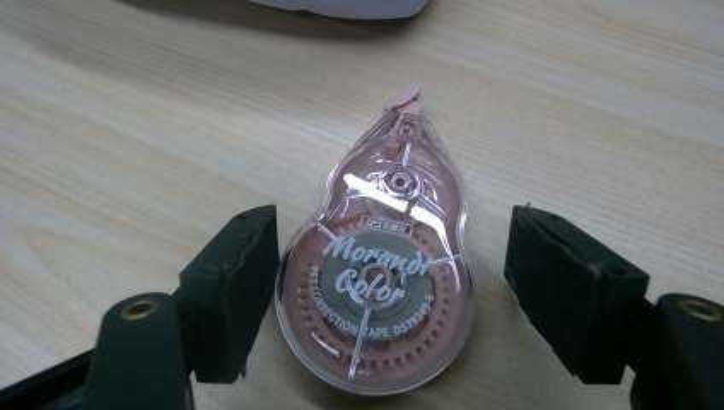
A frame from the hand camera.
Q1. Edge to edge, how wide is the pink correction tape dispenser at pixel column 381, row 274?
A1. Approximately 0.041 m.

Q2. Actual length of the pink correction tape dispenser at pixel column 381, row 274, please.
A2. Approximately 0.063 m.

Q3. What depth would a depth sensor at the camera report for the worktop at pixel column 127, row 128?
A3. Approximately 0.135 m.

